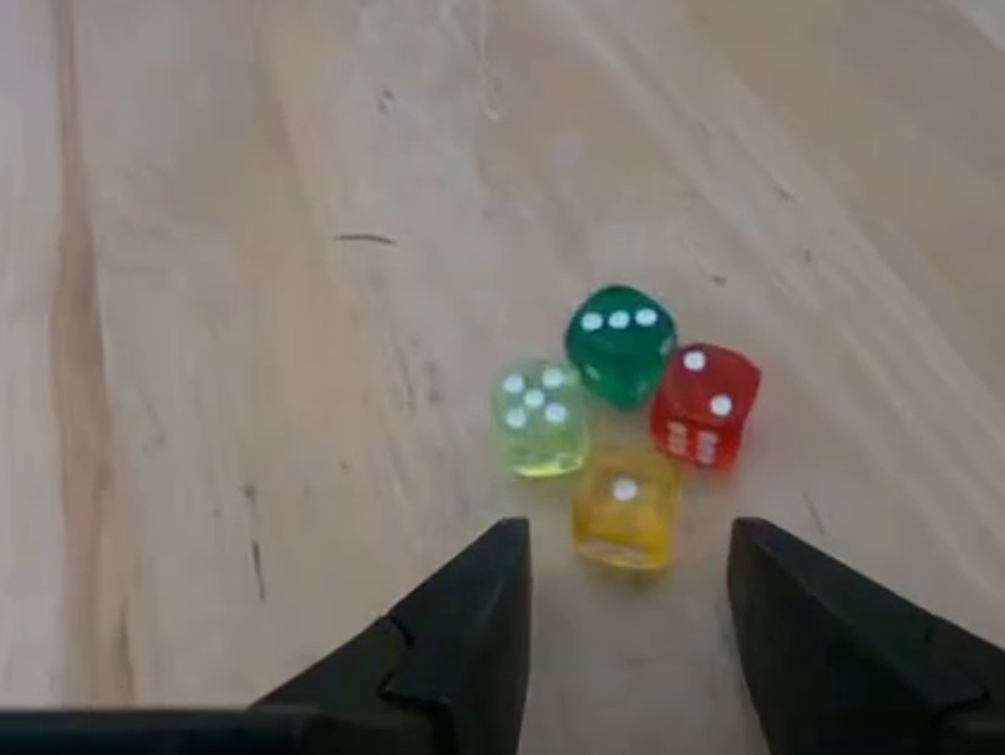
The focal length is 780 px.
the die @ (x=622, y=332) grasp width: 0.6 inches.
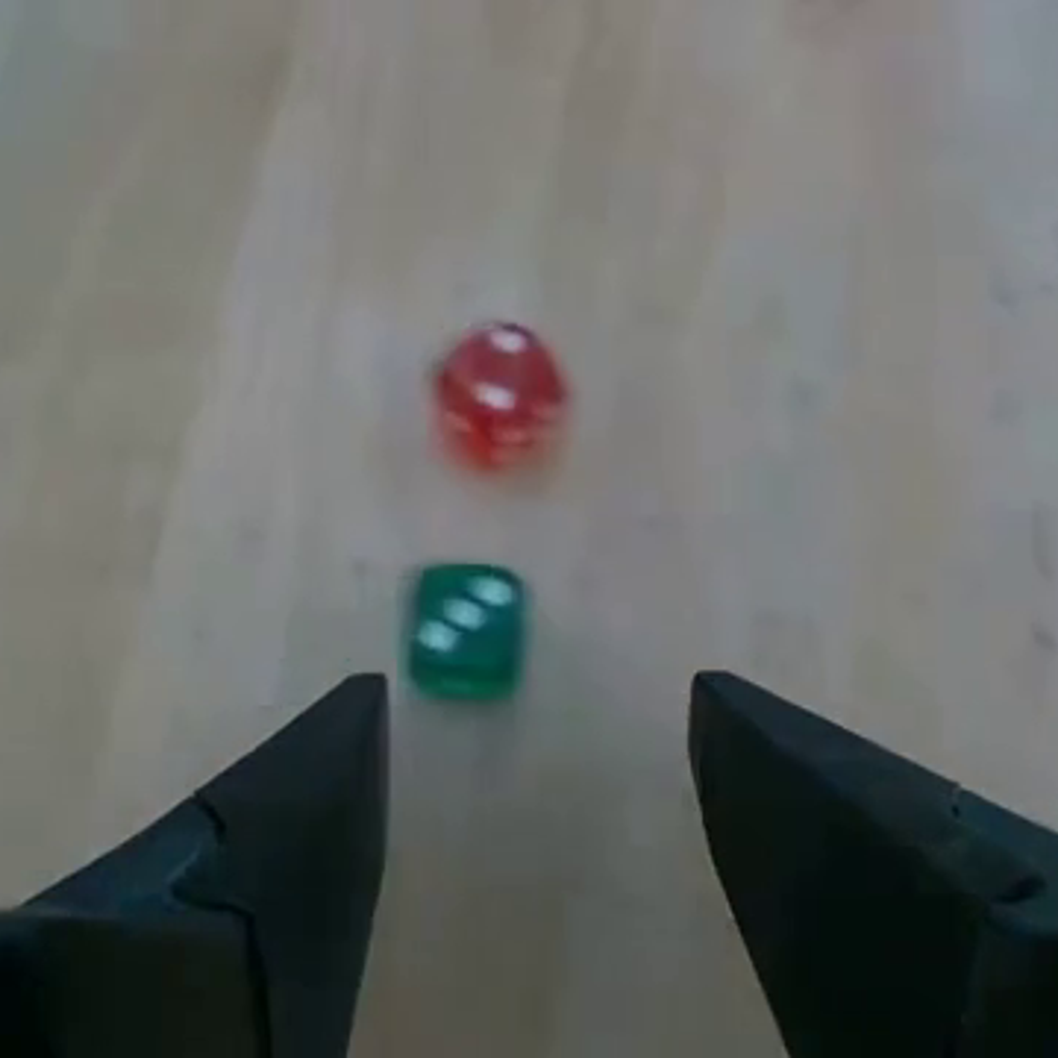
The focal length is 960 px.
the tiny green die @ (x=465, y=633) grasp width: 0.5 inches.
